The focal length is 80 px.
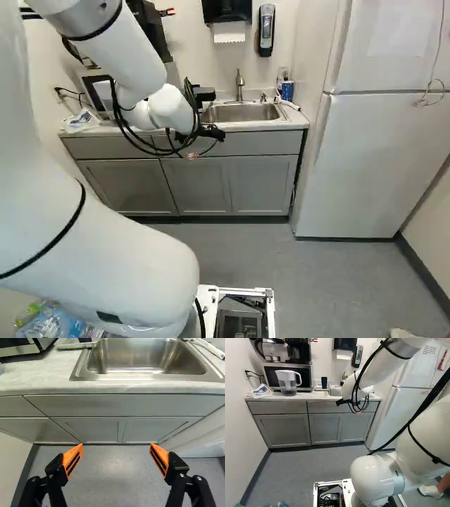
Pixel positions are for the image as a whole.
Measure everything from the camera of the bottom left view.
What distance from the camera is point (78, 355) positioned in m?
0.400

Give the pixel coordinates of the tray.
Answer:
[75,345]

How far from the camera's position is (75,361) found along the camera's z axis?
0.376m

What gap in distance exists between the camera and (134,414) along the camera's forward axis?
458mm

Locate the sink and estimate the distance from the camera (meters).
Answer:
(151, 356), 0.590 meters

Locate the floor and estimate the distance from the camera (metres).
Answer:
(116,468), 0.930 metres

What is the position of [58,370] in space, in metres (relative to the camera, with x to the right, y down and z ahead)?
(-0.238, -0.227, 0.344)

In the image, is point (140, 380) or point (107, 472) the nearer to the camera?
point (140, 380)

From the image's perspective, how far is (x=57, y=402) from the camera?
0.369 m

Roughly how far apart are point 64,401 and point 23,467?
41.49 inches

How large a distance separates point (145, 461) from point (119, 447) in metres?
0.343

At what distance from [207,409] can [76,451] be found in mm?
618

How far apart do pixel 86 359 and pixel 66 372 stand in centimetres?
12.0

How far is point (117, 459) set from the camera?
3.199ft

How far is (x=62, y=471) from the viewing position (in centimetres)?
11.4

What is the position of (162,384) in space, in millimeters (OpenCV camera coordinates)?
(167, -146, 301)

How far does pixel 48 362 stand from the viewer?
37.9cm

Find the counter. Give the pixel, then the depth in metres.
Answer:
(46, 375), 0.333 metres

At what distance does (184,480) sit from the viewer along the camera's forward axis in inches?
3.82

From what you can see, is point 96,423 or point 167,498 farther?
point 167,498

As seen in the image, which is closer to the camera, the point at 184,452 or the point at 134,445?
the point at 184,452
